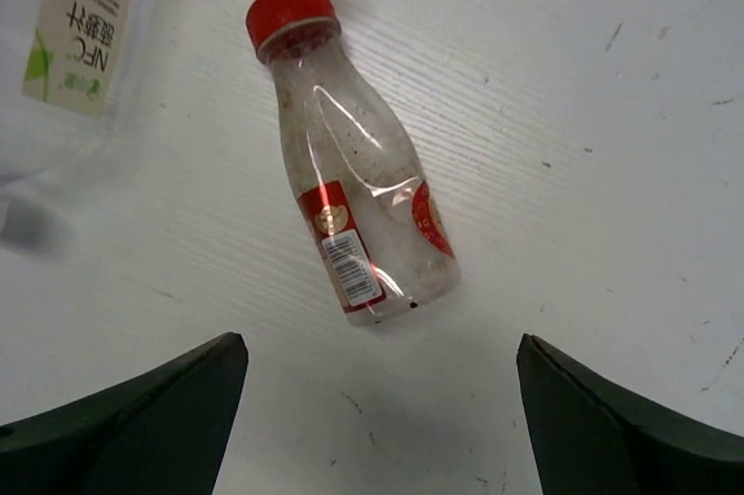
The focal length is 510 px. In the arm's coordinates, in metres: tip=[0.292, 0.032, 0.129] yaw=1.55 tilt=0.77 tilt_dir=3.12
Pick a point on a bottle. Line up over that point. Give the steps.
Bottle: pixel (352, 162)
Going straight down, the gripper lands at: (388, 311)
Gap right in the image ≈ -0.015 m
Gap up in the image ≈ 0.062 m
Image right, in the arm's axes = (cos(yaw), sin(yaw)) = (cos(1.55), sin(1.55)) = (0.021, 1.000)
Image up, in the arm's axes = (-sin(yaw), cos(yaw)) = (-1.000, 0.021)
Move = gap right × image right + gap up × image up = -0.015 × (0.021, 1.000) + 0.062 × (-1.000, 0.021) = (-0.062, -0.014) m
Target = tip + move = (0.292, 0.032) + (-0.062, -0.014) = (0.230, 0.018) m
Distance to move = √((-0.062)² + (-0.014)²) = 0.064 m
Lined up already (within 0.02 m)? 0.064 ≥ 0.02, so no
